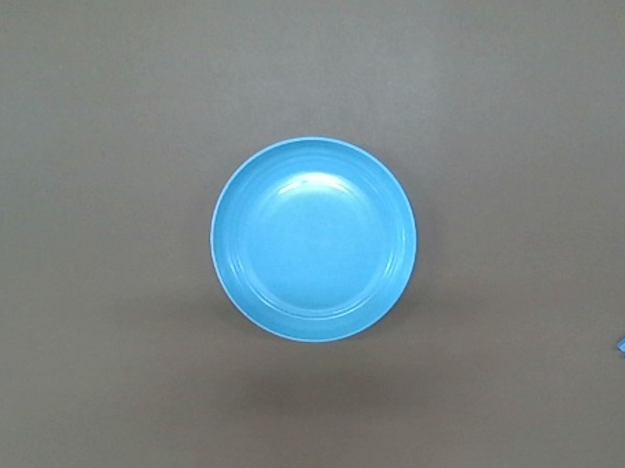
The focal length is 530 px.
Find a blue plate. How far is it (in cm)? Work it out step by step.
Pixel: (313, 225)
Opposite edges: (313, 137), (313, 341)
Span in the image = 341 - 137 = 204 px
Actual span ≈ 19.6 cm
Distance from the camera = focal length * actual span / span in the image = 530 * 19.6 / 204 = 50.9 cm
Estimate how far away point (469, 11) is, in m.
0.486
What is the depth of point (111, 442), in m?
0.588
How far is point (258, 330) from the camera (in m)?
0.557
